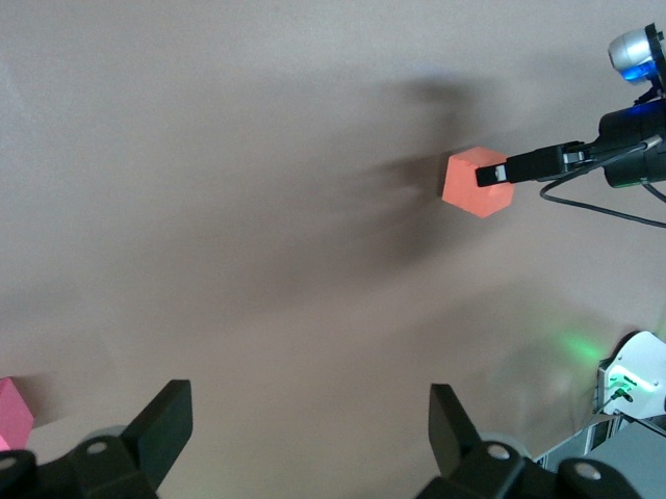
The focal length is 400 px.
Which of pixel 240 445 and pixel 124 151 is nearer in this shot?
pixel 124 151

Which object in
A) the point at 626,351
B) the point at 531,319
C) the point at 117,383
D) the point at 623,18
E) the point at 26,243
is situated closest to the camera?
the point at 26,243

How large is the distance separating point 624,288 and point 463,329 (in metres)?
0.43

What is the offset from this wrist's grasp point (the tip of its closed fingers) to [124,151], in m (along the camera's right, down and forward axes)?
(-0.189, -0.159, 0.213)

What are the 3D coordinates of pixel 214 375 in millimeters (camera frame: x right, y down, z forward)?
(-149, 150, 495)

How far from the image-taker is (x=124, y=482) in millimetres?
87

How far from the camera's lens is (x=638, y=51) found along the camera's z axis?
329 millimetres

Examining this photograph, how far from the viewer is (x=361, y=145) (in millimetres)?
475

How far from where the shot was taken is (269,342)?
1.677 feet

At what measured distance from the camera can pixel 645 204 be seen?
2.503 feet

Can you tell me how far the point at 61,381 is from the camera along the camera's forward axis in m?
0.42

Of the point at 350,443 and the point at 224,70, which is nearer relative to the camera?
the point at 224,70

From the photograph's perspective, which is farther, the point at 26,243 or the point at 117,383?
the point at 117,383

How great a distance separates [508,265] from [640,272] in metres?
0.40

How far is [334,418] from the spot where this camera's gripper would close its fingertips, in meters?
0.47

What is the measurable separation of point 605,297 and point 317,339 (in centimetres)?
63.0

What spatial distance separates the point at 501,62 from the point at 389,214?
0.803ft

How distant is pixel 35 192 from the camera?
35.9 cm

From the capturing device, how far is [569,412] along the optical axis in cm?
90.5

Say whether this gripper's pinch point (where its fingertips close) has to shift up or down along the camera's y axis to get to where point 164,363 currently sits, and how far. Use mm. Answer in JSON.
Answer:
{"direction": "down", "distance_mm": 64}

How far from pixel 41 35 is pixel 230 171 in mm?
185

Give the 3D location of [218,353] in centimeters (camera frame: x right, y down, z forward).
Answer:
(-14.3, 12.1, 48.6)

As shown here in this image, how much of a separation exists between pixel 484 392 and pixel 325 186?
0.52 m

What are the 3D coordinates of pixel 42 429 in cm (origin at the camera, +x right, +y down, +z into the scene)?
(-31.6, 18.9, 42.9)

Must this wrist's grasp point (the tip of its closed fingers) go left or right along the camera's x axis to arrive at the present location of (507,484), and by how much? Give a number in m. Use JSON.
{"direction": "right", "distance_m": 0.050}

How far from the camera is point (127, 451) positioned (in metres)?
0.11

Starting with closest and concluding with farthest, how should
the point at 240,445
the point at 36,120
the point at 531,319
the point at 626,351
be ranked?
the point at 36,120 < the point at 240,445 < the point at 531,319 < the point at 626,351
